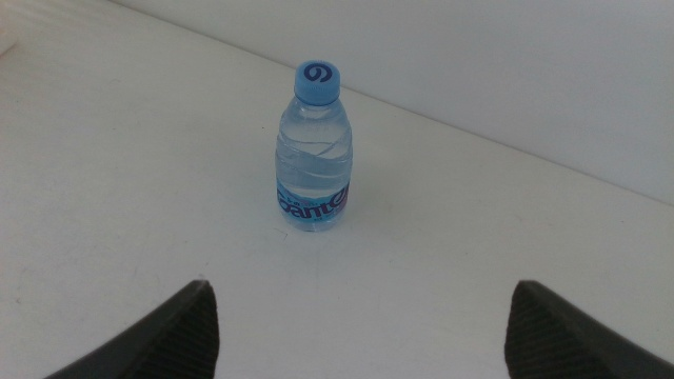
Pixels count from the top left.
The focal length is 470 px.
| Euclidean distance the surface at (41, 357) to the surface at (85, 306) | 45 millimetres |
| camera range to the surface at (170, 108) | 522 millimetres |
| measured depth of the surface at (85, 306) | 379 millimetres |
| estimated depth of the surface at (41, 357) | 352 millimetres |
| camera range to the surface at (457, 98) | 519 millimetres |
